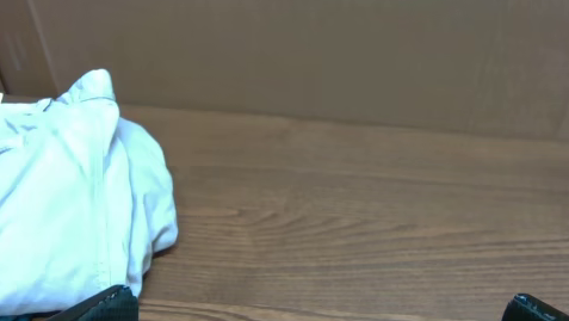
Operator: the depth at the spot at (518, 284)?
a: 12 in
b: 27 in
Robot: a
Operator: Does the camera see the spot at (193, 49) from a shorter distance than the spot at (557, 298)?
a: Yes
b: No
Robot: b
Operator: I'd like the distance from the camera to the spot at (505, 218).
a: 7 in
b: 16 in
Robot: b
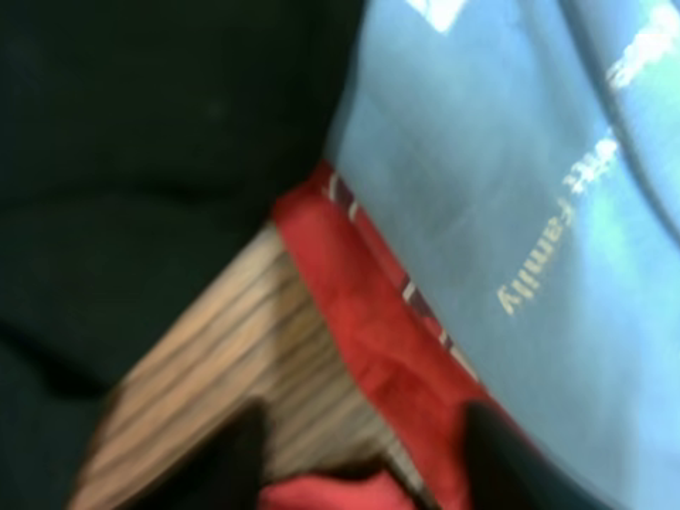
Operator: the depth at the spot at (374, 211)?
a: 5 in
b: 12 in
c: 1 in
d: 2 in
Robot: a
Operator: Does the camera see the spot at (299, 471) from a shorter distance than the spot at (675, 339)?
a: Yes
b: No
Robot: b
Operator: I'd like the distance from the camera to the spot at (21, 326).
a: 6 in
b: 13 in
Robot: a
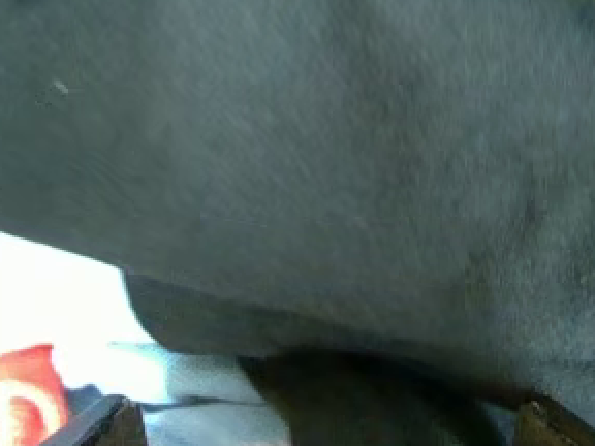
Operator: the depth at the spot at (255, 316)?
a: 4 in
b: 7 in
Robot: a
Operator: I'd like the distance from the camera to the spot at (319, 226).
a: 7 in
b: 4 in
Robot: b
